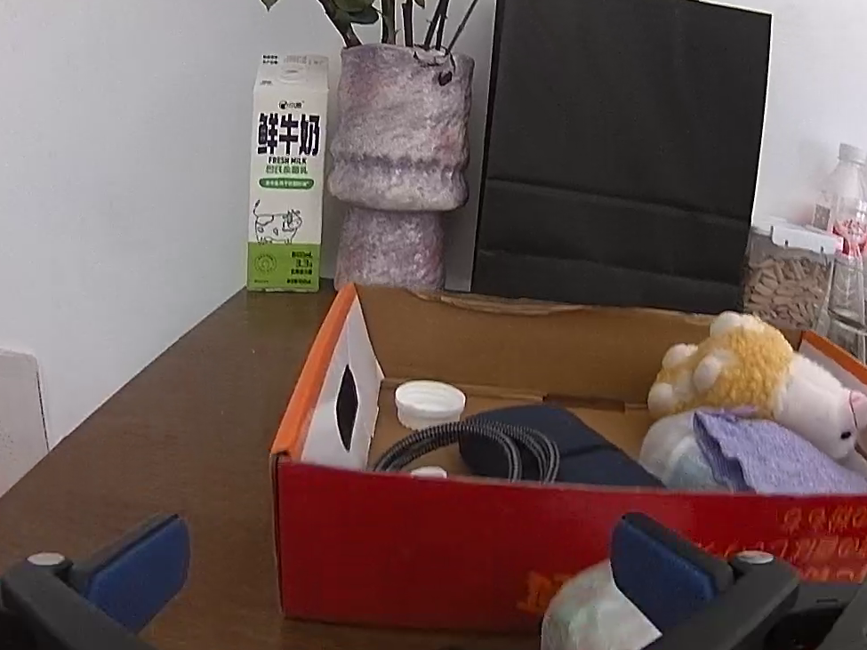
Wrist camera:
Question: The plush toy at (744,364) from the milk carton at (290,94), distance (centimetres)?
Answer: About 46.4 cm

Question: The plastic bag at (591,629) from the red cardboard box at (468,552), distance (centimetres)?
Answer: About 5.2 cm

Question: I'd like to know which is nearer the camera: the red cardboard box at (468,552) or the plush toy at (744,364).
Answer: The red cardboard box

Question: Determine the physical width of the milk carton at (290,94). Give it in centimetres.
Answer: About 6.9 cm

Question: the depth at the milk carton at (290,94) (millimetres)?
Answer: About 586 mm

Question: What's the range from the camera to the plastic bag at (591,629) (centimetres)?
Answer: About 17.9 cm

